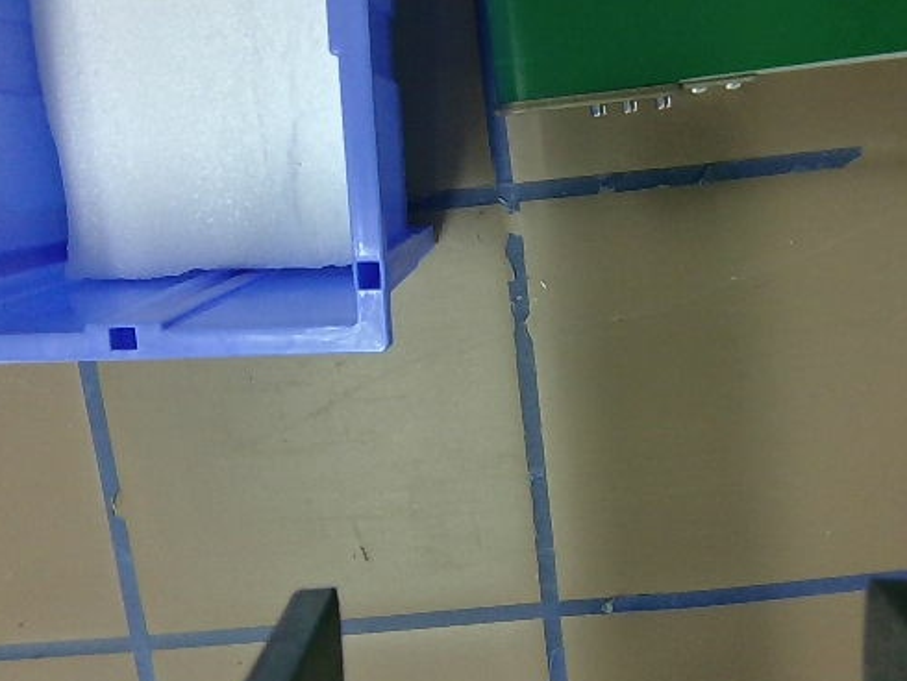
### the move, not forward, that aims the claw at the glossy blue plastic bin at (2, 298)? Spell it out.
Twenty-four centimetres to the left, three centimetres up.

### What is the foam's position relative to the fingertips, in the tool frame? Spell it out.
Seventeen centimetres to the left, fourteen centimetres up, twenty-six centimetres forward.

### how far forward must the claw go to be level with the glossy blue plastic bin
Spell it out.
Twenty-two centimetres.

